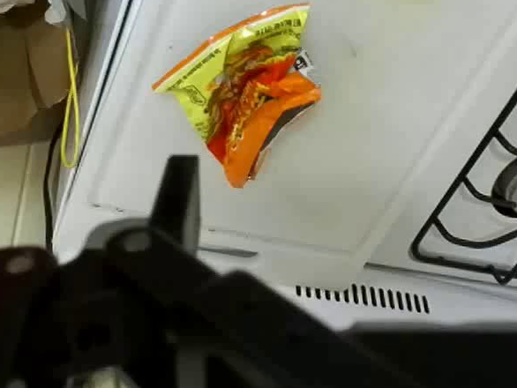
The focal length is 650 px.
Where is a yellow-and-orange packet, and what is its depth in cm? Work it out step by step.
Position in the image: (241, 86)
Edge pixels: (219, 32), (289, 119)
Span in the image = sqrt((289 - 219)^2 + (119 - 32)^2) = 112 px
Real span: about 7.4 cm
Distance from the camera = focal length * real span / span in the image = 650 * 7.4 / 112 = 42.9 cm
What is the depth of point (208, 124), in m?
0.461
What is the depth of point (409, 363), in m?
0.088
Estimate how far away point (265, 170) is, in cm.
53.8
